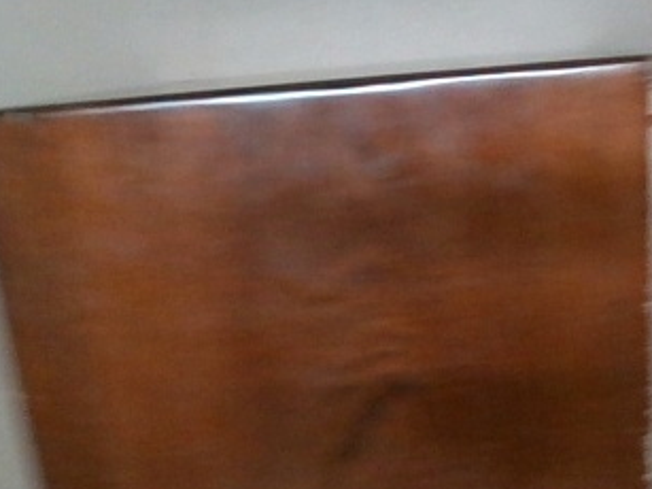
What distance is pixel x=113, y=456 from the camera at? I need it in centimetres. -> 34.7 cm
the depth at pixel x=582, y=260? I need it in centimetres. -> 29.4 cm
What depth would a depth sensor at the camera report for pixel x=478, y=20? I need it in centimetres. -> 47.9 cm
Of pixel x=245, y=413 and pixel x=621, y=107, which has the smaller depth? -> Pixel x=621, y=107
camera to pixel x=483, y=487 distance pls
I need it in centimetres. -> 32.2 cm
